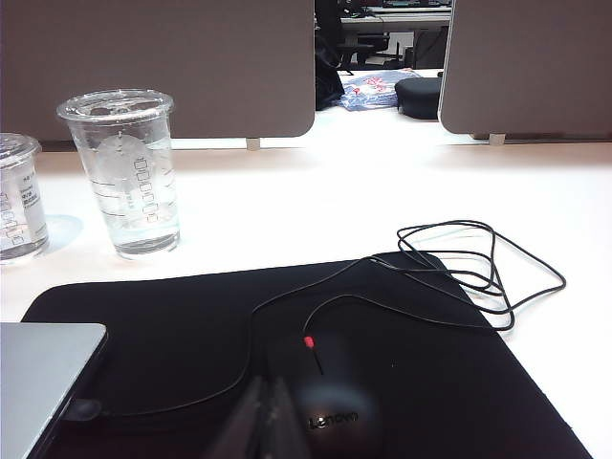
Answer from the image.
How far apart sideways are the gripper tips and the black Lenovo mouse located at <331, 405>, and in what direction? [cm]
1.8 cm right.

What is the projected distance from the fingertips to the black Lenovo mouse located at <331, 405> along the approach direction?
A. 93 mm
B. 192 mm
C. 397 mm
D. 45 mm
A

